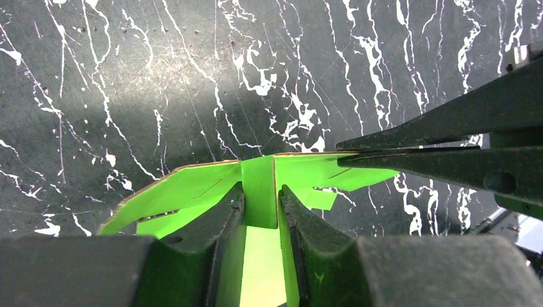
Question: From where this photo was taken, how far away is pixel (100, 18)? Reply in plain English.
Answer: That's 18.3 cm.

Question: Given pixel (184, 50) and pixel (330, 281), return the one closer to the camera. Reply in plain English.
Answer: Looks like pixel (330, 281).

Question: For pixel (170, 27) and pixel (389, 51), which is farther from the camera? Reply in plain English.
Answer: Probably pixel (389, 51).

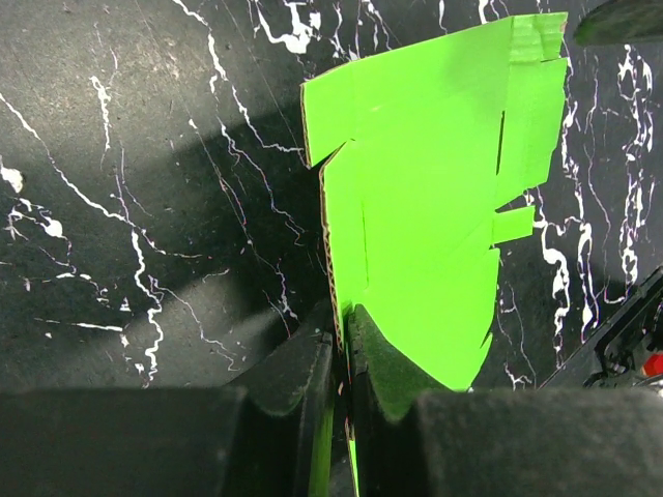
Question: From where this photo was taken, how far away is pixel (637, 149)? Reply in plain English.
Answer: That's 38.7 cm.

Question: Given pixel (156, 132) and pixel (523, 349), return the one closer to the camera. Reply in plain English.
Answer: Looks like pixel (156, 132).

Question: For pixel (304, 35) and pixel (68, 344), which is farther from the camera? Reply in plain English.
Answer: Probably pixel (304, 35).

